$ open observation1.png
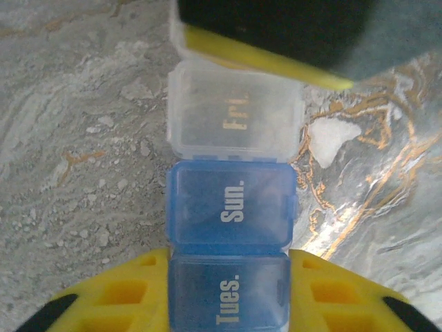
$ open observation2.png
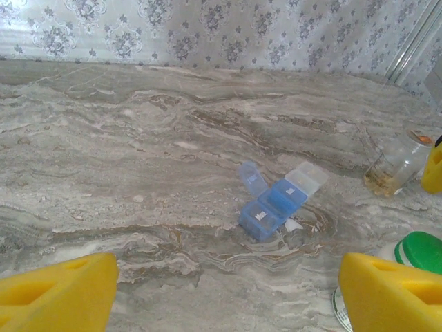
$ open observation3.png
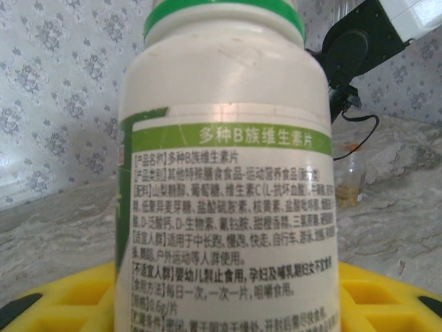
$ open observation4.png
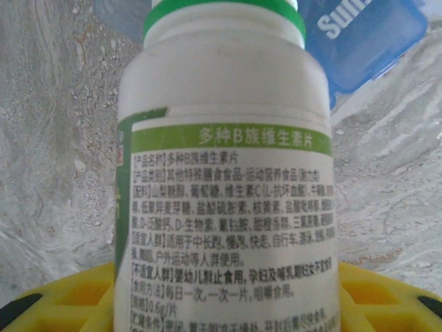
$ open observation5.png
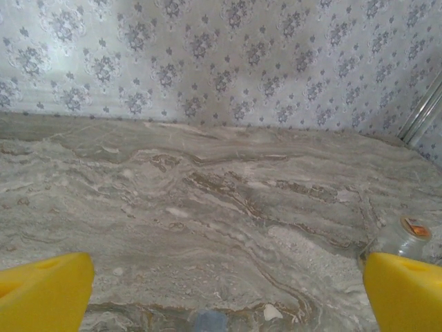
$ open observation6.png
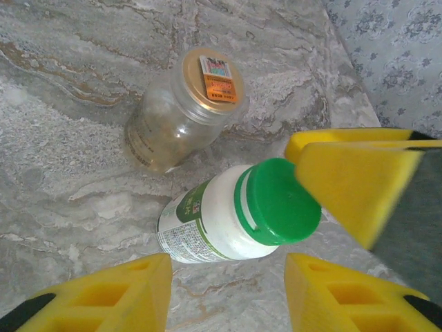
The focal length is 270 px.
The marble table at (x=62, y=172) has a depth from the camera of 172mm.
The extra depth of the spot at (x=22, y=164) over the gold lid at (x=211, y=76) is 26mm.
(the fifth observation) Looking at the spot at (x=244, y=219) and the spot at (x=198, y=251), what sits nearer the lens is the spot at (x=198, y=251).
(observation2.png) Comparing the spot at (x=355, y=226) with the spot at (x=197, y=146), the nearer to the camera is the spot at (x=355, y=226).
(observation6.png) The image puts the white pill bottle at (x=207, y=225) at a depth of 135mm.
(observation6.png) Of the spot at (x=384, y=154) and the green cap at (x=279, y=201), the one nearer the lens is the spot at (x=384, y=154).
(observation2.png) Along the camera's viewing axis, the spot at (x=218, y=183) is 345mm out.
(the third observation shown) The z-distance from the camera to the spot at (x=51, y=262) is 387mm.
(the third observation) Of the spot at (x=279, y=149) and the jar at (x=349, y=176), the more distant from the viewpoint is the jar at (x=349, y=176).
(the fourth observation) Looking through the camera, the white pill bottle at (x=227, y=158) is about 47mm away.
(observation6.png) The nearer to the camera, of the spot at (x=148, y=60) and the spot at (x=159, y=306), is the spot at (x=159, y=306).
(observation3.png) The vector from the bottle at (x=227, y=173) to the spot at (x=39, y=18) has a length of 599mm.
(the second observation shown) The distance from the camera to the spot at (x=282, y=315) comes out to 241mm.
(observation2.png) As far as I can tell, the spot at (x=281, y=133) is 459mm from the camera.
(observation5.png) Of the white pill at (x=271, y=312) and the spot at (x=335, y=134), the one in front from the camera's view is the white pill at (x=271, y=312).
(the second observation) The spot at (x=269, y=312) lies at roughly 240mm from the camera.
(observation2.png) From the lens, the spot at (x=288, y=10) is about 586mm away.
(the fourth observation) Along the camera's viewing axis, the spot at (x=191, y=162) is 46mm out.
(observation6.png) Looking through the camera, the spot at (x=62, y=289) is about 66mm away.
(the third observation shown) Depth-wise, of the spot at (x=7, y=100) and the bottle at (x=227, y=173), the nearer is the bottle at (x=227, y=173).
